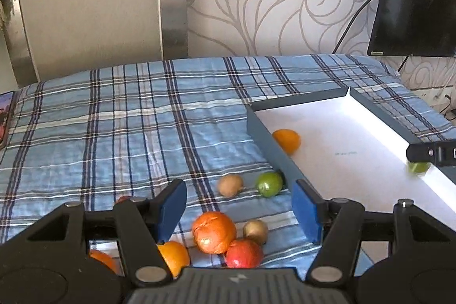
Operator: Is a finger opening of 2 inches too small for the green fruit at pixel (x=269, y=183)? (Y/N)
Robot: N
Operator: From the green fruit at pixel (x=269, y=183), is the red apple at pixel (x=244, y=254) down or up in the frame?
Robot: down
